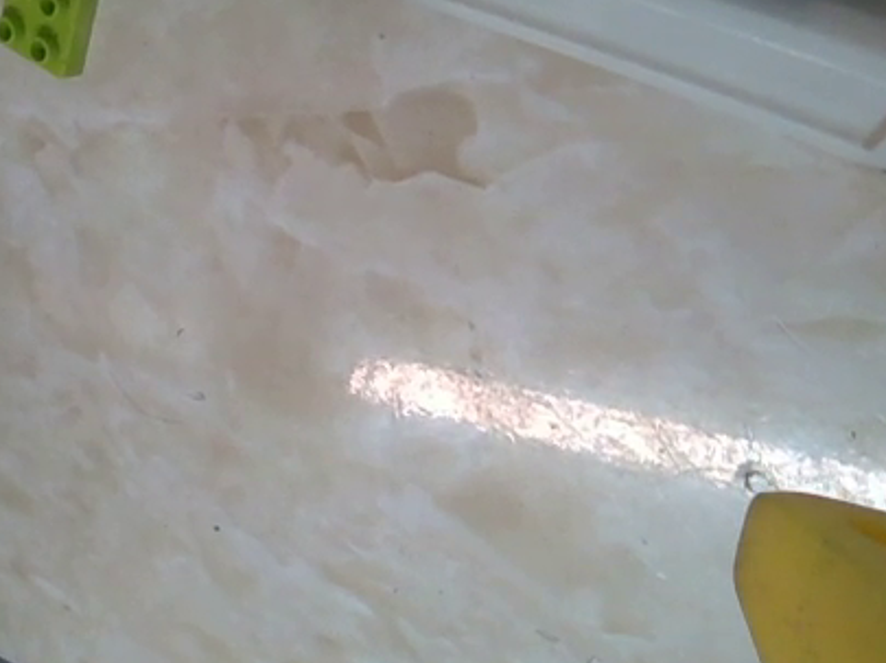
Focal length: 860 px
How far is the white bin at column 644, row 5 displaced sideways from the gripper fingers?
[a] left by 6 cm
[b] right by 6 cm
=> b
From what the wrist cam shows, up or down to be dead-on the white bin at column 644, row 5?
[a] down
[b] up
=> b
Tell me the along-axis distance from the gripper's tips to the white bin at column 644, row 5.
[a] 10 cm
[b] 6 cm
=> a
